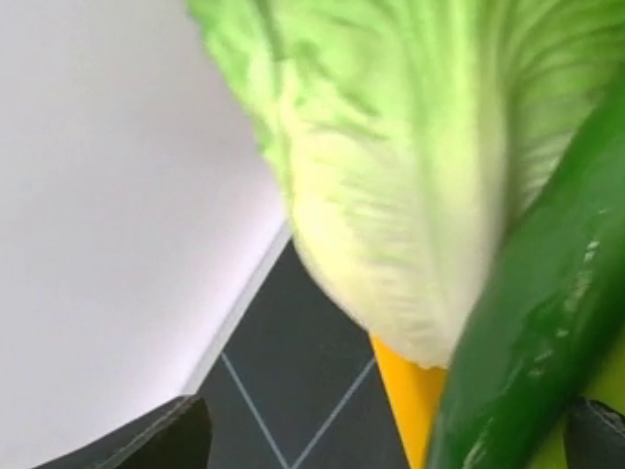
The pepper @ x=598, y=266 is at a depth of 12.7 centimetres.
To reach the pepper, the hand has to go right.
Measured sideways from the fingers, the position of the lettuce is 0.6 centimetres right.
